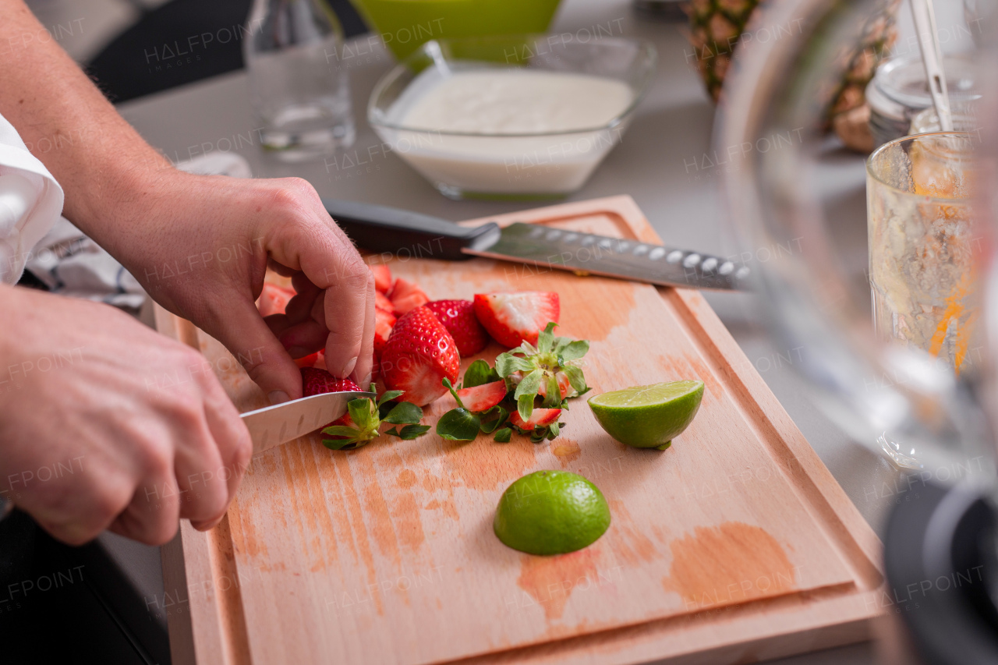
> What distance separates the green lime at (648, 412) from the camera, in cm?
56.2
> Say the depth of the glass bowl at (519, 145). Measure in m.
0.764
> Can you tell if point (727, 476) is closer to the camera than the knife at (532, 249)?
yes
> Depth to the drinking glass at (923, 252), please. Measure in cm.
53.6
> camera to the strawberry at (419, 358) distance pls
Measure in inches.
24.0
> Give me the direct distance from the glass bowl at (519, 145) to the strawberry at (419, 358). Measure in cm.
20.8
